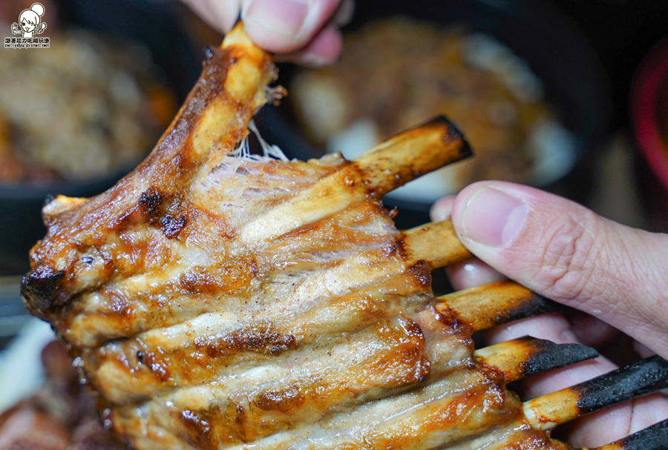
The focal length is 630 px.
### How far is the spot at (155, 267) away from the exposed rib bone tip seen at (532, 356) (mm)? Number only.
94

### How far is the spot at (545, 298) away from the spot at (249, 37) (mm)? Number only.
107

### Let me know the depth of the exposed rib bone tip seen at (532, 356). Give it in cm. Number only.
15.4

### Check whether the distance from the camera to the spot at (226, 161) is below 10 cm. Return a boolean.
False

